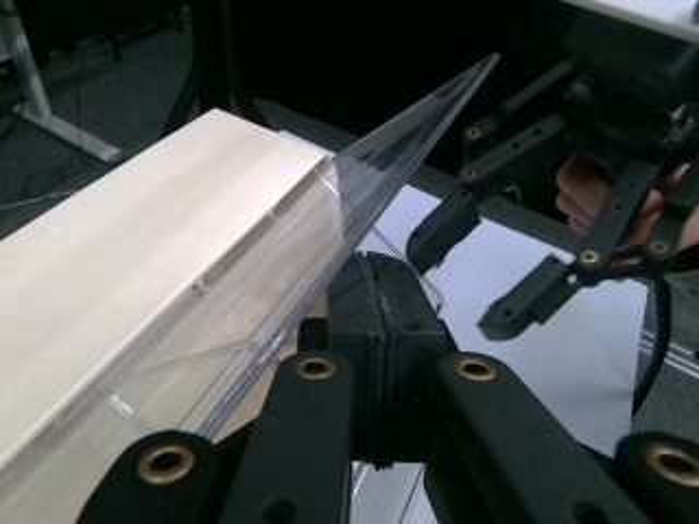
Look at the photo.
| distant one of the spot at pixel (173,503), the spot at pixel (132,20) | the spot at pixel (132,20) |
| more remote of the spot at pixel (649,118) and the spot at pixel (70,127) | the spot at pixel (70,127) |
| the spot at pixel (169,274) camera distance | 6.1 inches |
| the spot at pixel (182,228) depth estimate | 6.7 inches |
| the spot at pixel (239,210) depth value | 7.1 inches |
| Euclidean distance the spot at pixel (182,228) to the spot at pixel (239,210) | 0.9 inches |
